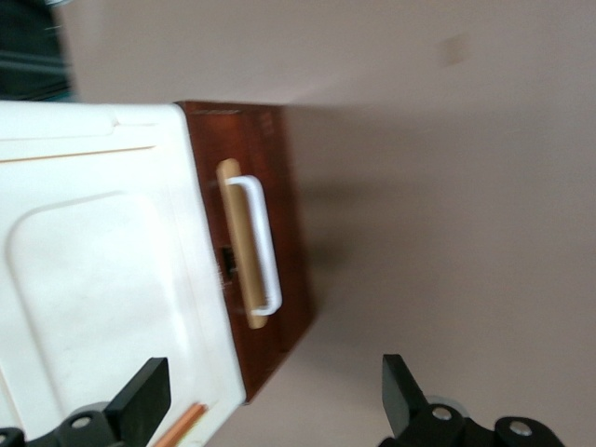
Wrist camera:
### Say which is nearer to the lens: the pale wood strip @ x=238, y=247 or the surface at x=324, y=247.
The pale wood strip @ x=238, y=247.

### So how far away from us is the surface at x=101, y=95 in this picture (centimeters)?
66.2 cm.

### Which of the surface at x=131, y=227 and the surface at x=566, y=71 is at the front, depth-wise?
The surface at x=131, y=227.

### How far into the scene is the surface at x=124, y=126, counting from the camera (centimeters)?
29.4 cm.

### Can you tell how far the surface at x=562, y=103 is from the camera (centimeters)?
38.5 cm.

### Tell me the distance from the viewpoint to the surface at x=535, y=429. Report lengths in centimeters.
9.3 cm.

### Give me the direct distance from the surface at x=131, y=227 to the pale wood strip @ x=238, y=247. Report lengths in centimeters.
13.8 cm.

